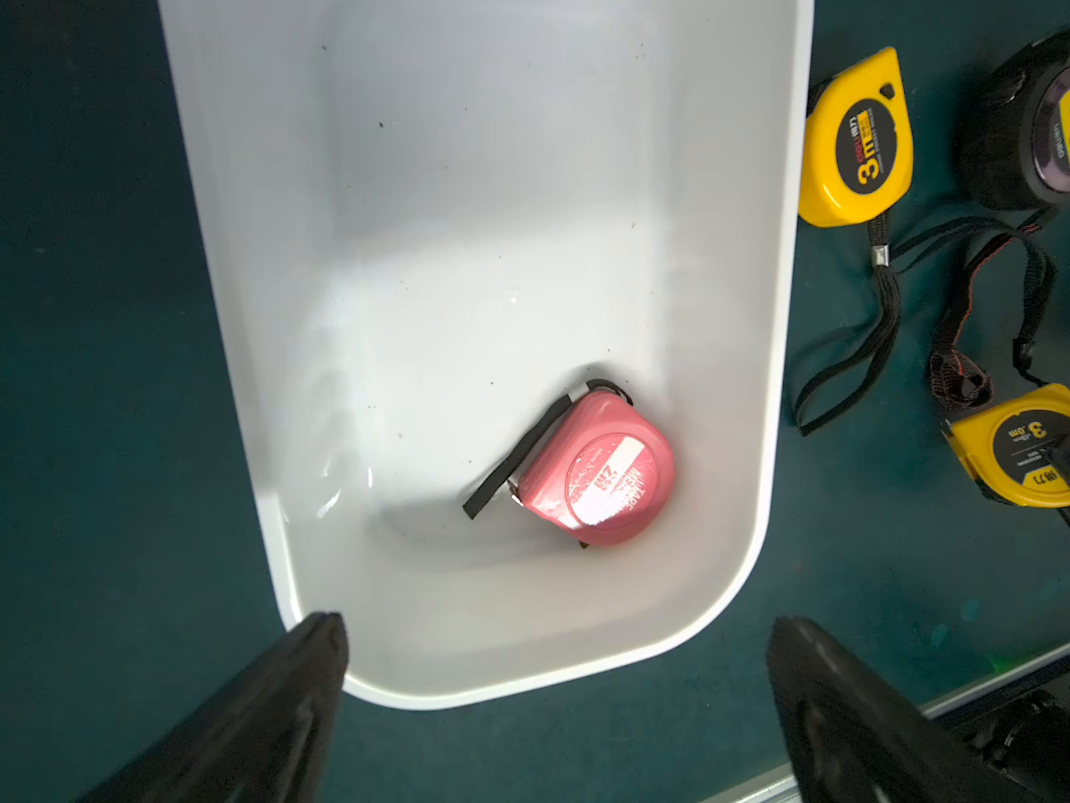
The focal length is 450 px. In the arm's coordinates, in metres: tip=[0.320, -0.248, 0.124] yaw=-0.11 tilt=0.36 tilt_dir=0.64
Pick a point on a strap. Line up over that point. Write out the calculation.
Strap: pixel (505, 470)
Where the gripper would land: (493, 455)
Error right in the image ~ 0.005 m
Error up in the image ~ -0.006 m
Image right, in the arm's axes = (cos(yaw), sin(yaw)) = (cos(-0.11), sin(-0.11)) = (0.994, -0.110)
Image up, in the arm's axes = (-sin(yaw), cos(yaw)) = (0.110, 0.994)
Move = error right * image right + error up * image up = 0.005 * (0.994, -0.110) + (-0.006) * (0.110, 0.994) = (0.004, -0.007) m
Goal = tip + move = (0.320, -0.248) + (0.004, -0.007) = (0.324, -0.255) m
Distance to move = sqrt(0.004**2 + (-0.007)**2) = 0.008 m
Lined up already (within 0.02 m)? 0.008 < 0.02, so yes
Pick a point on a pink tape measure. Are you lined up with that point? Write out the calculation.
Pink tape measure: pixel (594, 483)
Where the gripper would land: (493, 455)
Error right in the image ~ 0.039 m
Error up in the image ~ -0.009 m
Image right, in the arm's axes = (cos(yaw), sin(yaw)) = (cos(-0.11), sin(-0.11)) = (0.994, -0.110)
Image up, in the arm's axes = (-sin(yaw), cos(yaw)) = (0.110, 0.994)
Move = error right * image right + error up * image up = 0.039 * (0.994, -0.110) + (-0.009) * (0.110, 0.994) = (0.038, -0.013) m
Goal = tip + move = (0.320, -0.248) + (0.038, -0.013) = (0.358, -0.261) m
Distance to move = sqrt(0.038**2 + (-0.013)**2) = 0.040 m
Lined up (within 0.02 m)? 0.040 >= 0.02, so no
